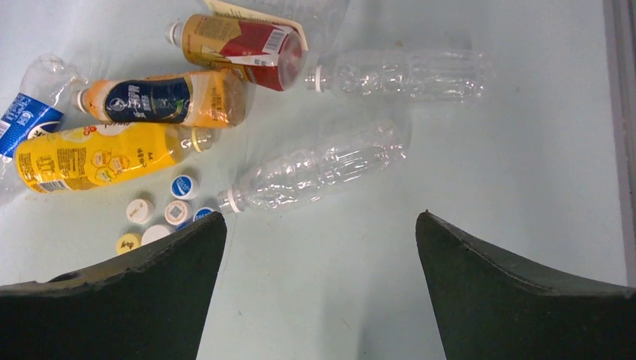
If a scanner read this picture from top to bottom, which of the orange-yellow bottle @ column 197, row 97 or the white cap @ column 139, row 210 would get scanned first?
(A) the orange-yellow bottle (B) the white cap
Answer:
(A) the orange-yellow bottle
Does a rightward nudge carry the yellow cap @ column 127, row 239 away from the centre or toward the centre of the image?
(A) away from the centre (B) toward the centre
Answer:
(B) toward the centre
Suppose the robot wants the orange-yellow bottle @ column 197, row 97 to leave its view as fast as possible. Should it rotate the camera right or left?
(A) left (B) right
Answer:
(B) right
